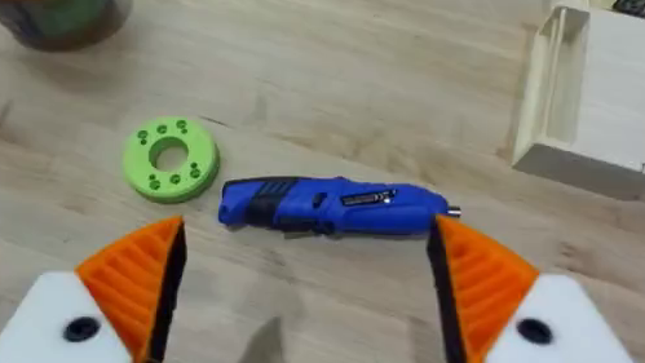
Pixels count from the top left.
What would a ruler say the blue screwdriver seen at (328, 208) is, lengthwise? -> 8.5 inches
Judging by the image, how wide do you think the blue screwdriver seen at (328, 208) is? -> 2.0 inches
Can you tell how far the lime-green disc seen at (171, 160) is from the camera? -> 18.5 inches
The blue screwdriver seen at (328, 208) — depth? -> 16.1 inches
